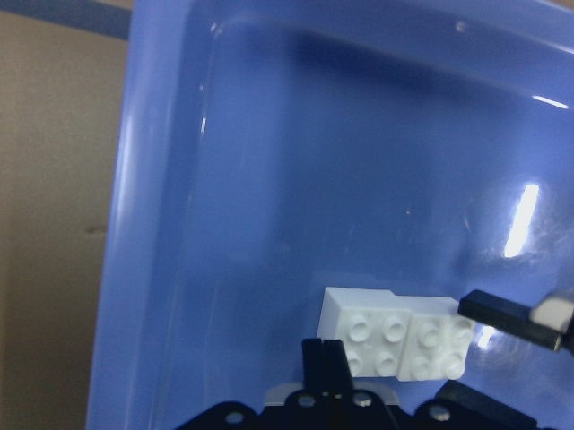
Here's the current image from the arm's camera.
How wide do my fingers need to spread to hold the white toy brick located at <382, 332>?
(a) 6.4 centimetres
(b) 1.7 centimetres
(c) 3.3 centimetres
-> (c)
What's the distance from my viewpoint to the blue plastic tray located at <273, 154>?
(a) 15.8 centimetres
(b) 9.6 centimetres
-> (a)
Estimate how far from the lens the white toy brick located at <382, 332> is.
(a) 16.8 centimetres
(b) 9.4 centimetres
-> (a)
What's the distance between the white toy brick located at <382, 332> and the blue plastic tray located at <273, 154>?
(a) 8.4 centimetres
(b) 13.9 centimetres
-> (a)
